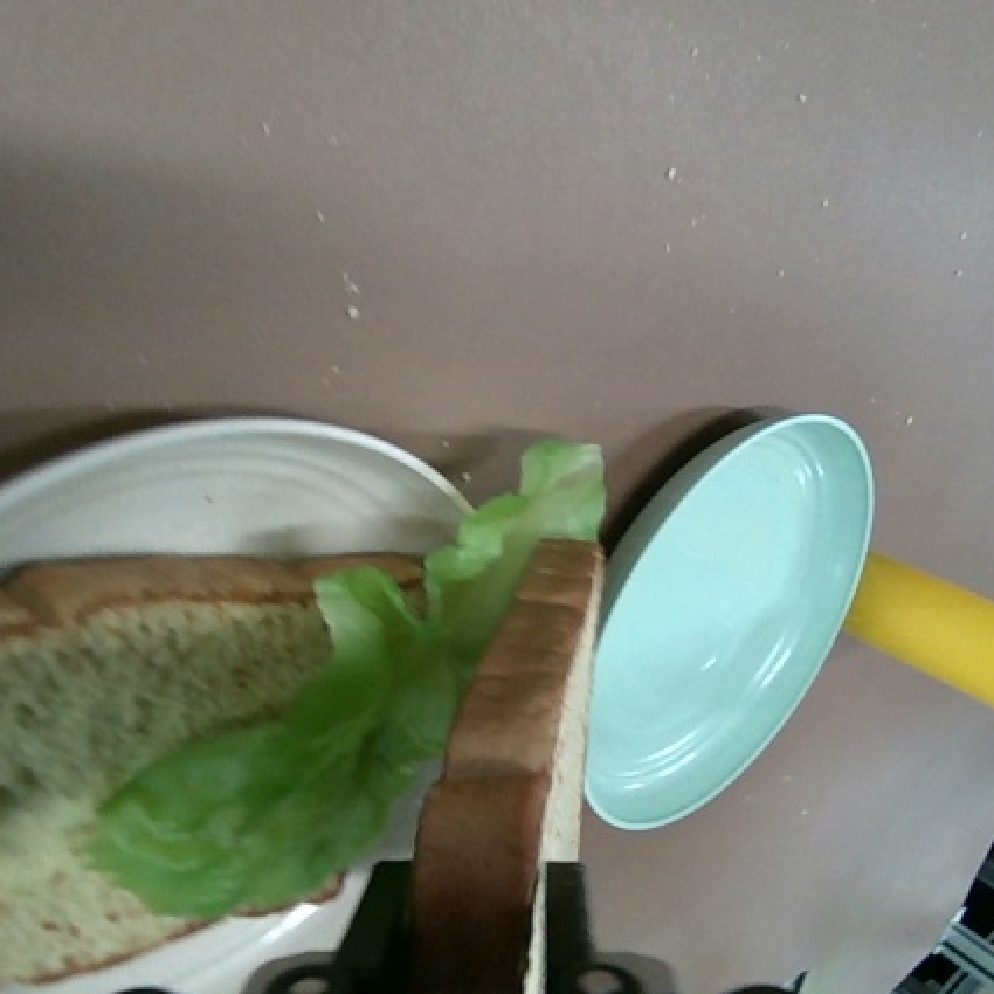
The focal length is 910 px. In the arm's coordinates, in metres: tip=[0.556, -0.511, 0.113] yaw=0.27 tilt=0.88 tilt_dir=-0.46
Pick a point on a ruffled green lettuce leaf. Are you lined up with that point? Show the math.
Ruffled green lettuce leaf: at (305, 747)
Where the gripper would land if lowered vertically: (226, 655)
Offset right in the picture: about 0.009 m
Offset up in the picture: about -0.025 m
Picture right, in the arm's axes = (cos(yaw), sin(yaw)) = (cos(0.27), sin(0.27)) = (0.964, 0.267)
Picture up, in the arm's axes = (-sin(yaw), cos(yaw)) = (-0.267, 0.964)
Move = offset right * picture right + offset up * picture up = 0.009 * (0.964, 0.267) + (-0.025) * (-0.267, 0.964) = (0.015, -0.022) m
Goal = tip + move = (0.556, -0.511) + (0.015, -0.022) = (0.571, -0.533) m
Length of the move = sqrt(0.015^2 + (-0.022)^2) = 0.027 m
Lined up (within 0.02 m)? 0.027 >= 0.02, so no
